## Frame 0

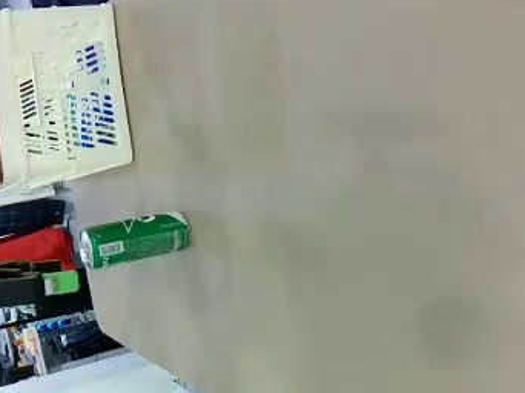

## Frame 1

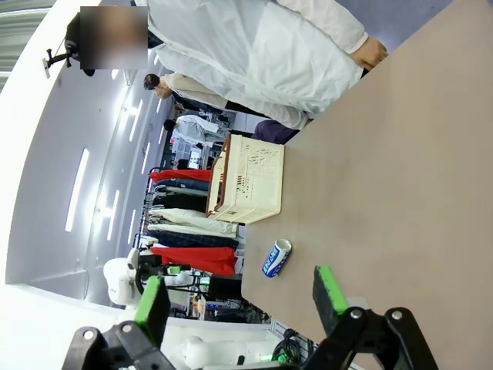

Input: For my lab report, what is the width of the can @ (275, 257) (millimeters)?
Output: 58
